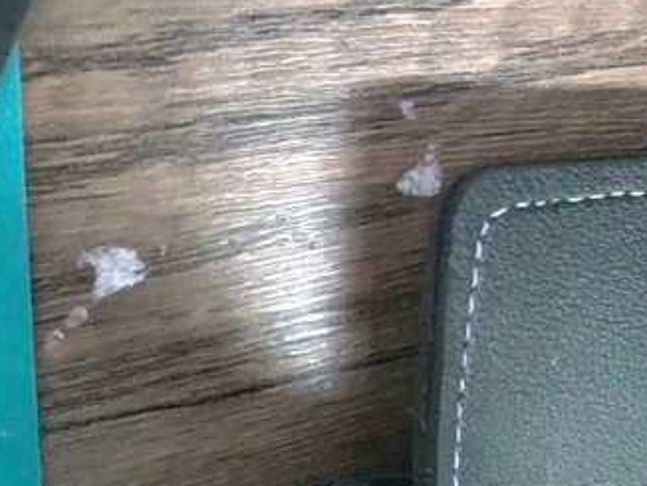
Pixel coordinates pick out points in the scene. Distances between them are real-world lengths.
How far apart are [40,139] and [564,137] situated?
0.056 metres

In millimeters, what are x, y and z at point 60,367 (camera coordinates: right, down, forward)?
(-26, 12, 76)

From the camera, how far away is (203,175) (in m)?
0.074

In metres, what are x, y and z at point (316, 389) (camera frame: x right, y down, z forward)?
(-0.001, 0.017, 0.089)

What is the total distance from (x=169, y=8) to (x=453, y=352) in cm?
4.2

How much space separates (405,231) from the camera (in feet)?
0.278

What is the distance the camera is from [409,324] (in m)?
0.090

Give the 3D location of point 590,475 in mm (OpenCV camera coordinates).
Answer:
(32, 28, 93)

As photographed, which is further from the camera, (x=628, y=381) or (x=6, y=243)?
(x=628, y=381)

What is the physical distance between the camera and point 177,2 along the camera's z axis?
0.067m

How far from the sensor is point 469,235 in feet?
0.242

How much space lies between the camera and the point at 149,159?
0.234 feet

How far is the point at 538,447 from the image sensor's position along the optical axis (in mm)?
87

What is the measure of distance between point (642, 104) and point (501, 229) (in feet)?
0.097

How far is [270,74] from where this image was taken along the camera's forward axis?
7.3 centimetres

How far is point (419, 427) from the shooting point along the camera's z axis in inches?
3.25

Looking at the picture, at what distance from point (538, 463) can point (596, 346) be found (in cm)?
1.5

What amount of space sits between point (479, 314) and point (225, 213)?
0.027 meters

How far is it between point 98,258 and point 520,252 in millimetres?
41
